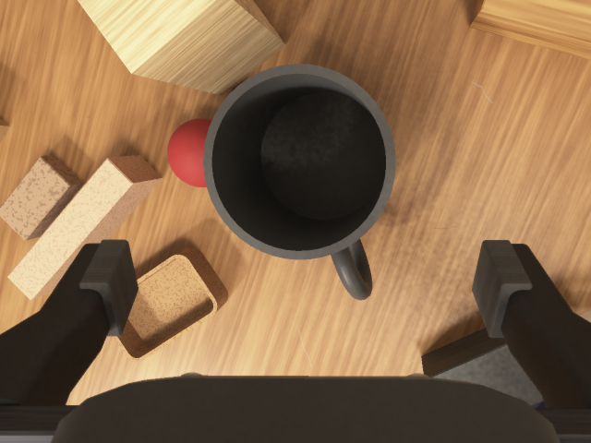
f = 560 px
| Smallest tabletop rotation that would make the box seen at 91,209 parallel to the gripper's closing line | 46 degrees |
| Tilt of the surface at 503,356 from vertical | 90 degrees |
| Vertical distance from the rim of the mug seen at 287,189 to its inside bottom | 10 cm |
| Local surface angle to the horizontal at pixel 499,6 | 0 degrees |
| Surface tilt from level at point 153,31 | 0 degrees |
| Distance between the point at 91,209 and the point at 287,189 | 12 cm |
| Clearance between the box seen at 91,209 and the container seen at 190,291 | 3 cm |
